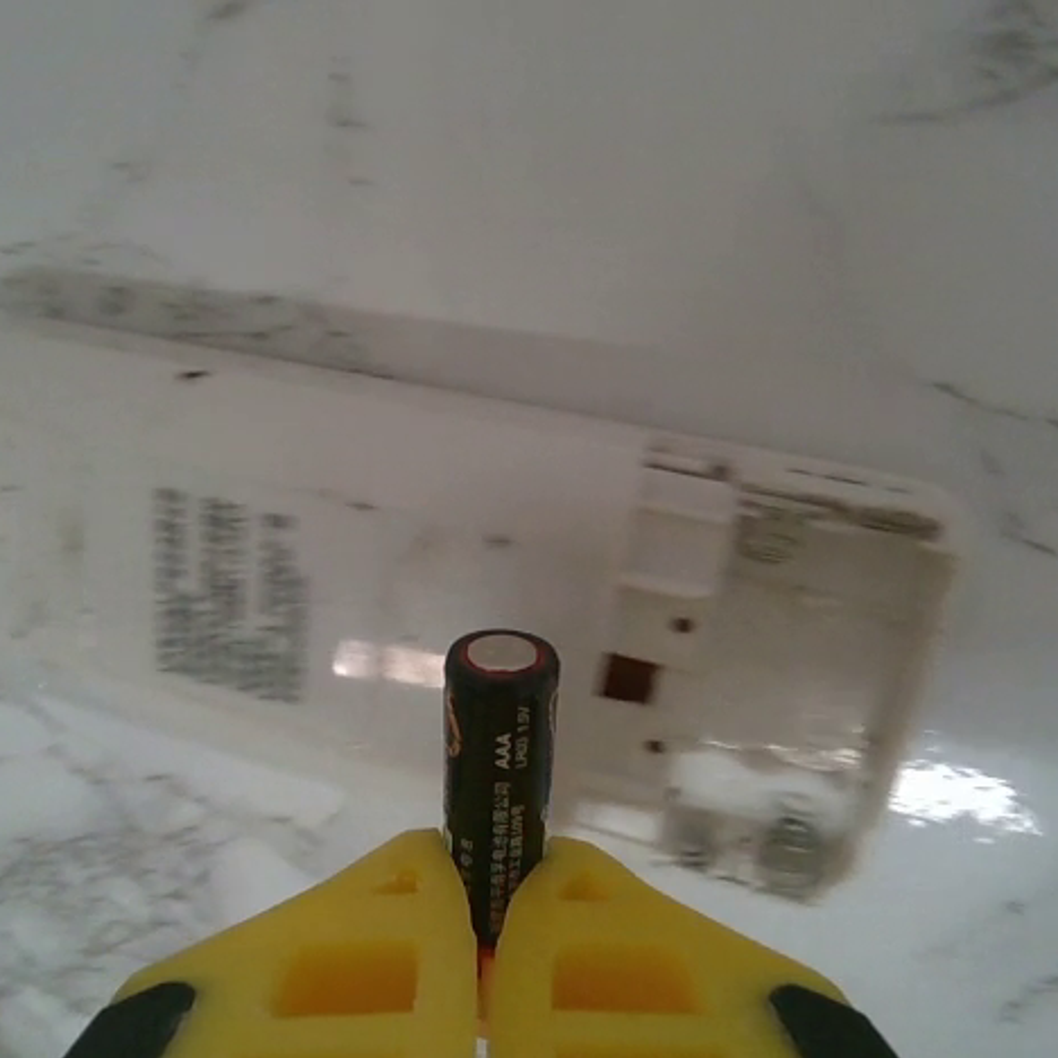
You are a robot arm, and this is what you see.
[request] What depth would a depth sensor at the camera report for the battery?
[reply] About 3.0 inches from the camera.
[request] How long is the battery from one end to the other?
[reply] That's around 1.1 inches.
